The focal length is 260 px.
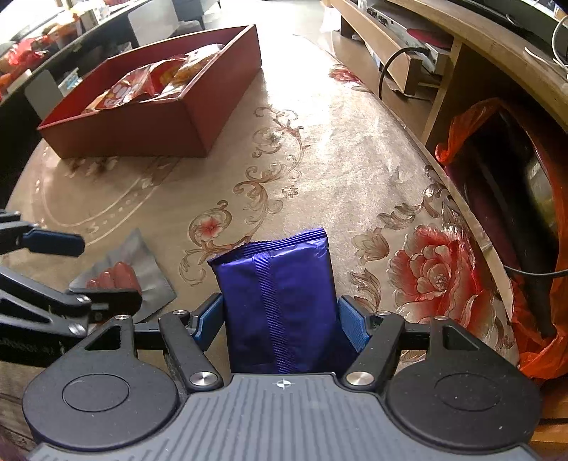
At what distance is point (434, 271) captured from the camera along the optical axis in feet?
0.519

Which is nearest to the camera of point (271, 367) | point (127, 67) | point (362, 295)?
point (271, 367)

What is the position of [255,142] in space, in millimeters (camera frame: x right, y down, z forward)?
(-26, -87, 226)

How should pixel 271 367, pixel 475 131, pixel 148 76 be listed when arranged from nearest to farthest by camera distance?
1. pixel 271 367
2. pixel 148 76
3. pixel 475 131

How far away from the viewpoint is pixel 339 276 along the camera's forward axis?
6.49 inches

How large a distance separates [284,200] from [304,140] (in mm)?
66

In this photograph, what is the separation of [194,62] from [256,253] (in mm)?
205

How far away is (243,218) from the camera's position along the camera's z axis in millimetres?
191

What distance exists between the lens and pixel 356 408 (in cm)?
4.6

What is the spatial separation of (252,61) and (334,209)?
0.220m

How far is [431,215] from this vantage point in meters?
0.176

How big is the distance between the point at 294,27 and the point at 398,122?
137.2 cm

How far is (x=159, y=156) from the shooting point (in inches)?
9.24

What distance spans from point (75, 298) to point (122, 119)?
17.7 centimetres

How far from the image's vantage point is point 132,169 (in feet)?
0.766

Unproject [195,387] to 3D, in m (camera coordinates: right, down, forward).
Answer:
(-0.021, 0.035, 0.053)

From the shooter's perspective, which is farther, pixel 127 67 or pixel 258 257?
pixel 127 67

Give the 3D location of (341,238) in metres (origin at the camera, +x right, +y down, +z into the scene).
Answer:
(0.039, -0.001, 0.176)

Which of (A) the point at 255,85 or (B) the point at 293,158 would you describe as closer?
(B) the point at 293,158

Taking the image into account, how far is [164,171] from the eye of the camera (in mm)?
224

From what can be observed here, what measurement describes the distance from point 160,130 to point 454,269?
0.259m

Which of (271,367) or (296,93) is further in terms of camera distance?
(296,93)

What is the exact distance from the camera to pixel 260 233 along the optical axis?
0.605 ft
